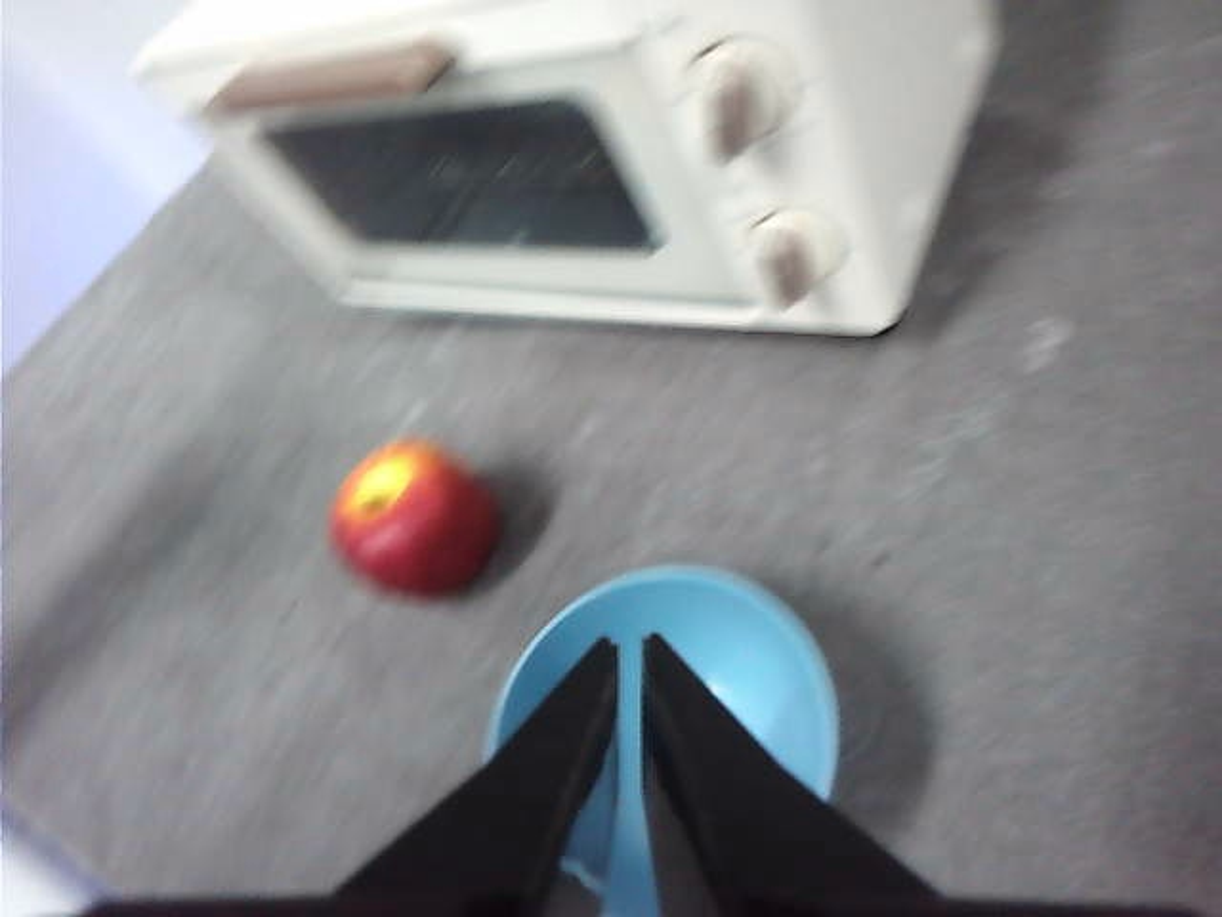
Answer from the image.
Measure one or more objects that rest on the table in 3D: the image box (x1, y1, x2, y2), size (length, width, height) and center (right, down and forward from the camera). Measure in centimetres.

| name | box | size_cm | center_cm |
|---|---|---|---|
| red apple | [330, 439, 498, 596] | [6.2, 5.6, 6.3] | [-8.6, 3.6, 40.5] |

